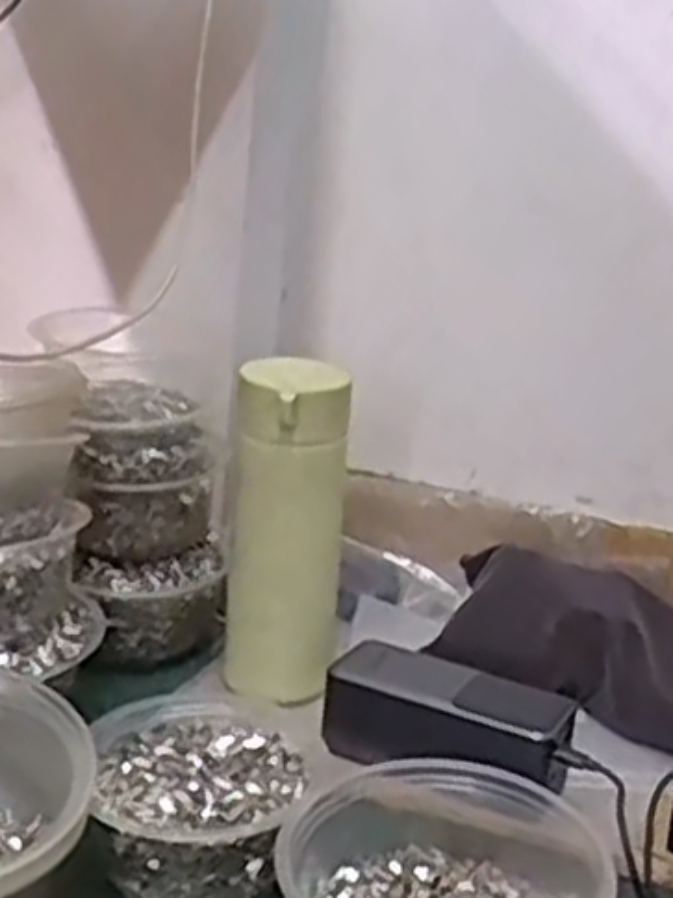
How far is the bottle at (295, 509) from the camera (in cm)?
67.1
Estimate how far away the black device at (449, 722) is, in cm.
63.6
